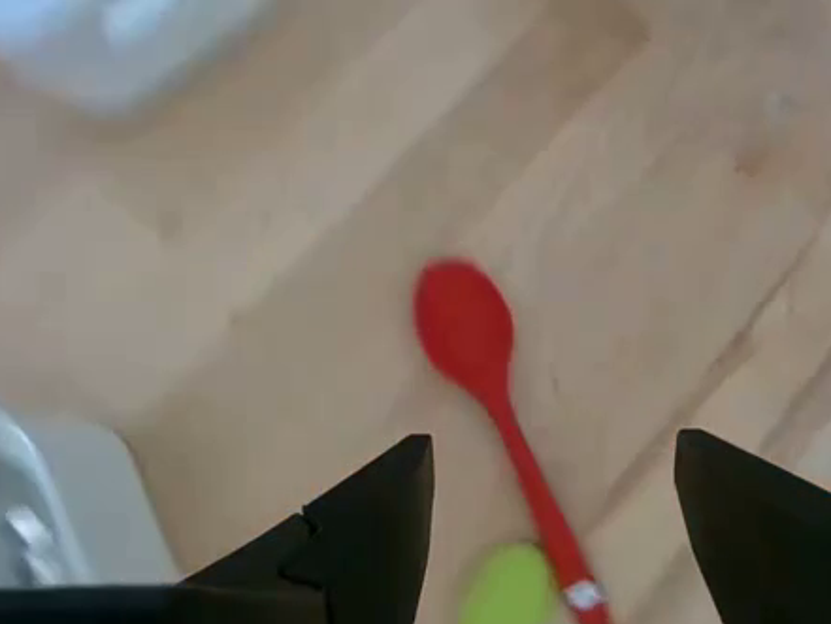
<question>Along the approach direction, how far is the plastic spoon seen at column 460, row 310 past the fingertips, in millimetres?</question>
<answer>181</answer>
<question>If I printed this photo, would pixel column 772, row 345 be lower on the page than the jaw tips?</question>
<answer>No.</answer>
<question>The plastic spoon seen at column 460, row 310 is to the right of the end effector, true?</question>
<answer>No.</answer>
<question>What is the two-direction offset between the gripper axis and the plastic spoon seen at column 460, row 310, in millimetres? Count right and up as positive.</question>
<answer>[-26, -28]</answer>
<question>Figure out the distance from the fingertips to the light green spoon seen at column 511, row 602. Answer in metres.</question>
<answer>0.203</answer>
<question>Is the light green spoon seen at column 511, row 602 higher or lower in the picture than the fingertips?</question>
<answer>Lower.</answer>
